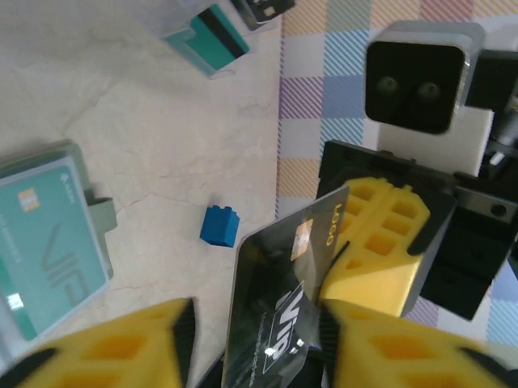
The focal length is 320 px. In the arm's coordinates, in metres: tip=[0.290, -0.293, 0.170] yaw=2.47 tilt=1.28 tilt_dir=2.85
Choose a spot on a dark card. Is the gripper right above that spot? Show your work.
Dark card: pixel (279, 310)
Where the gripper would land: (257, 315)
Error right in the picture ≈ 0.000 m
Error up in the picture ≈ 0.002 m
Picture right, in the arm's axes = (cos(yaw), sin(yaw)) = (cos(2.47), sin(2.47)) = (-0.783, 0.622)
Picture up, in the arm's axes = (-sin(yaw), cos(yaw)) = (-0.622, -0.783)
Move = error right × picture right + error up × picture up = 0.000 × (-0.783, 0.622) + 0.002 × (-0.622, -0.783) = (-0.001, -0.002) m
Target = tip + move = (0.290, -0.293) + (-0.001, -0.002) = (0.289, -0.295) m
Length of the move = √((-0.001)² + (-0.002)²) = 0.002 m
Lined up (within 0.02 m)? 0.002 < 0.02, so yes
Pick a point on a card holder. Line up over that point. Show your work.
Card holder: pixel (99, 230)
Where the gripper would land: (257, 315)
Error right in the picture ≈ 0.079 m, after correcting for the viewing angle (in raw pixels, the point is left of the landing spot)
Error up in the picture ≈ 0.002 m
Picture right, in the arm's axes = (cos(yaw), sin(yaw)) = (cos(2.47), sin(2.47)) = (-0.783, 0.622)
Picture up, in the arm's axes = (-sin(yaw), cos(yaw)) = (-0.622, -0.783)
Move = error right × picture right + error up × picture up = 0.079 × (-0.783, 0.622) + 0.002 × (-0.622, -0.783) = (-0.063, 0.048) m
Target = tip + move = (0.290, -0.293) + (-0.063, 0.048) = (0.227, -0.245) m
Length of the move = √((-0.063)² + 0.048²) = 0.079 m
Already lined up (within 0.02 m)? 0.079 ≥ 0.02, so no
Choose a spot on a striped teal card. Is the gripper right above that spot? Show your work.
Striped teal card: pixel (214, 36)
Where the gripper would land: (257, 315)
Error right in the picture ≈ 0.200 m, after correcting for the viewing angle (in raw pixels, the point is left of the landing spot)
Error up in the picture ≈ 0.165 m
Picture right, in the arm's axes = (cos(yaw), sin(yaw)) = (cos(2.47), sin(2.47)) = (-0.783, 0.622)
Picture up, in the arm's axes = (-sin(yaw), cos(yaw)) = (-0.622, -0.783)
Move = error right × picture right + error up × picture up = 0.200 × (-0.783, 0.622) + 0.165 × (-0.622, -0.783) = (-0.259, -0.005) m
Target = tip + move = (0.290, -0.293) + (-0.259, -0.005) = (0.031, -0.298) m
Length of the move = √((-0.259)² + (-0.005)²) = 0.259 m
Lined up (within 0.02 m)? 0.259 ≥ 0.02, so no
